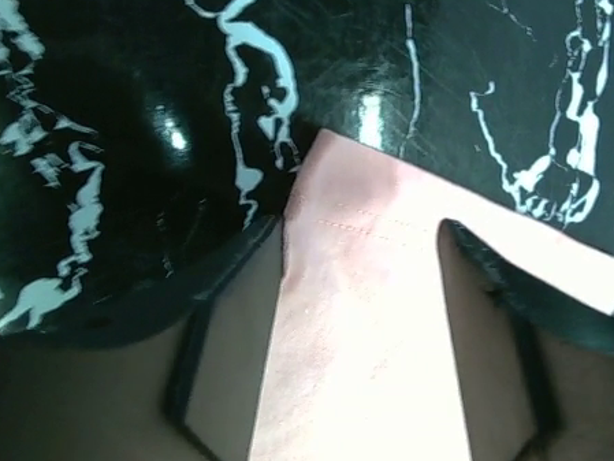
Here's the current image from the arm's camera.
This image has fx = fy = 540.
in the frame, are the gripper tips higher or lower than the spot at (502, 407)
Higher.
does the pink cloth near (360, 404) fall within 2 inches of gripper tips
No.
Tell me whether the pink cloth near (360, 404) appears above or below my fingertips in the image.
Below.
